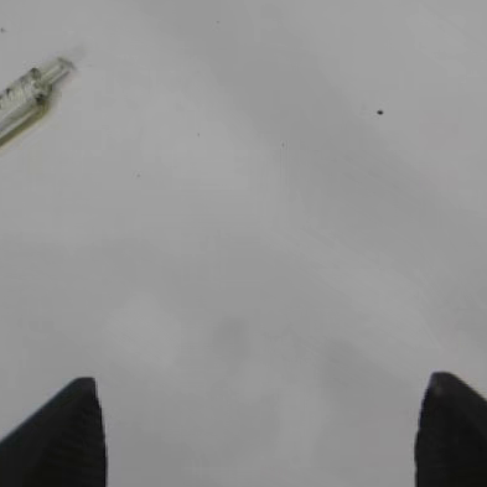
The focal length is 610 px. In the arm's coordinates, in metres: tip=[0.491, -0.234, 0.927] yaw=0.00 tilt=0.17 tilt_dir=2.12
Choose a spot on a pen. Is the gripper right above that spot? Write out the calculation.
Pen: at (21, 103)
Where the gripper would land: (279, 234)
Gap right in the image ≈ -0.101 m
Gap up in the image ≈ 0.053 m
Image right, in the arm's axes = (cos(yaw), sin(yaw)) = (cos(0.00), sin(0.00)) = (1.000, 0.000)
Image up, in the arm's axes = (-sin(yaw), cos(yaw)) = (0.000, 1.000)
Move = gap right × image right + gap up × image up = -0.101 × (1.000, 0.000) + 0.053 × (0.000, 1.000) = (-0.101, 0.053) m
Goal = tip + move = (0.491, -0.234) + (-0.101, 0.053) = (0.390, -0.181) m
Length of the move = √((-0.101)² + 0.053²) = 0.114 m
Lined up (within 0.02 m)? 0.114 ≥ 0.02, so no
